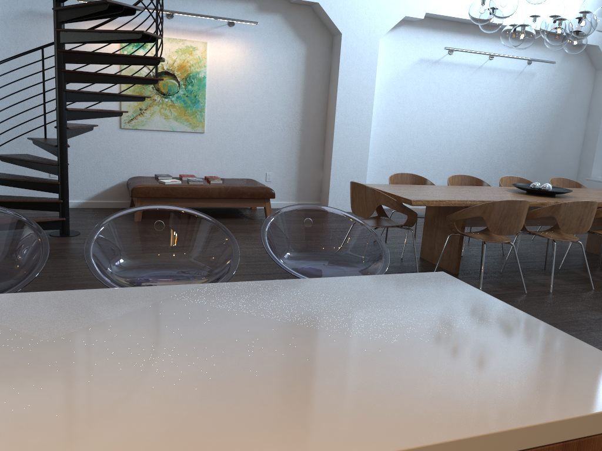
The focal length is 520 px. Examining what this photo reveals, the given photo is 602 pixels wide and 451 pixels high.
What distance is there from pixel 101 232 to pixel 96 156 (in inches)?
213

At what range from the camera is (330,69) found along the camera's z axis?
7660 millimetres

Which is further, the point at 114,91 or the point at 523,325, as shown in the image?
the point at 114,91

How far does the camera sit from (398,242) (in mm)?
6147

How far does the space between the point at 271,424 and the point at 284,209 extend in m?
1.37

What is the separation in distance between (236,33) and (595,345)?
18.7ft

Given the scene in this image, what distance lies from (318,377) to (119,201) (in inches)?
255

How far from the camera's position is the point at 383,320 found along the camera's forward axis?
4.69 ft

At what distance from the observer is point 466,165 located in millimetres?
8882

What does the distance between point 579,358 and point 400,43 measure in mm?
7413

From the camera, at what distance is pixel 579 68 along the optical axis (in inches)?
365

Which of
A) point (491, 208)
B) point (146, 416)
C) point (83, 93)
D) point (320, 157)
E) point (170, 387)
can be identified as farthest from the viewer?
point (320, 157)

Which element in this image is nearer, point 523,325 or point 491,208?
point 523,325

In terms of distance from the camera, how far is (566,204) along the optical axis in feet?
14.9

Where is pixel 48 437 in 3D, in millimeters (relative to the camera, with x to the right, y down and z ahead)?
(-407, 343, 841)

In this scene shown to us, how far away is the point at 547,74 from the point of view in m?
9.06

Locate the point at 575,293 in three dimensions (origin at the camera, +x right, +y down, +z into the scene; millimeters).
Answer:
(2465, 609, 4675)

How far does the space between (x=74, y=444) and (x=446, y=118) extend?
8.45 meters

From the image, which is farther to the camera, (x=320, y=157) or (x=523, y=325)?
(x=320, y=157)

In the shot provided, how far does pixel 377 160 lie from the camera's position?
8.26 meters

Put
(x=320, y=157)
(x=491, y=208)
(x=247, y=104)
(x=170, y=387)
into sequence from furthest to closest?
(x=320, y=157)
(x=247, y=104)
(x=491, y=208)
(x=170, y=387)

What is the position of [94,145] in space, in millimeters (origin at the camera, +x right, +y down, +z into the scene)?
(-2682, -1034, 6767)

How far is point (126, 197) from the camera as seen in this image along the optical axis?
23.1ft
